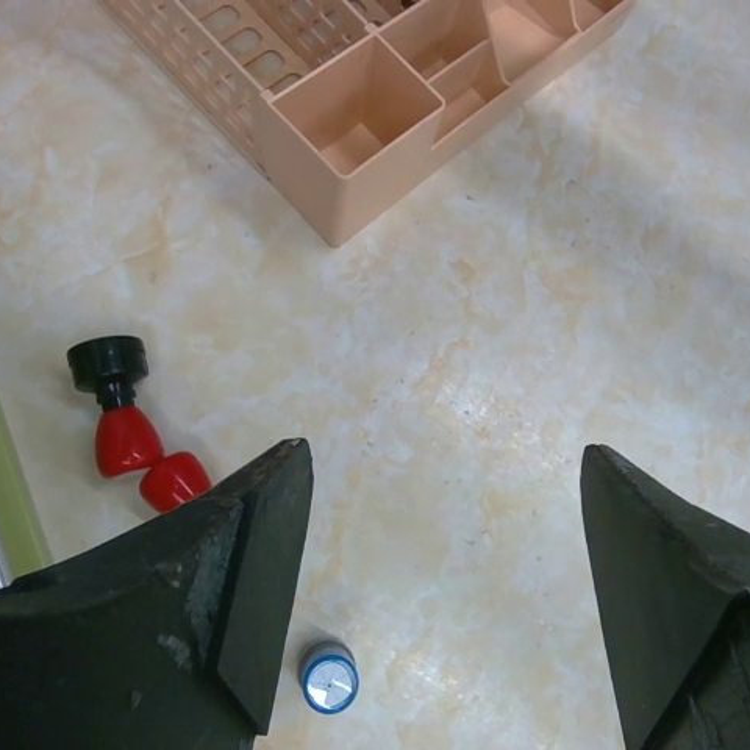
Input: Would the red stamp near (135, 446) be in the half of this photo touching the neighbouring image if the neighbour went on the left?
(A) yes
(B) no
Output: (A) yes
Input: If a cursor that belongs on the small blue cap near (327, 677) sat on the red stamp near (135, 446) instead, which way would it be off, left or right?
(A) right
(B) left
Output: (B) left
